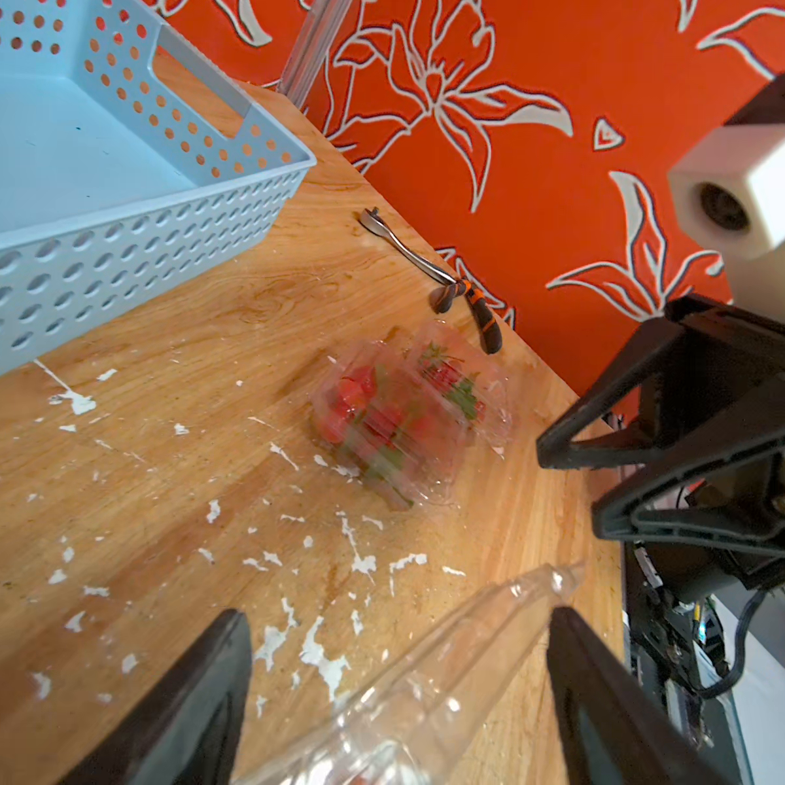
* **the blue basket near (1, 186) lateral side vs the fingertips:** left
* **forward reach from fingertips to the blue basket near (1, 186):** 7.9 inches
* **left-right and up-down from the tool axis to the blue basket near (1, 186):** left: 8.7 inches, up: 2.6 inches
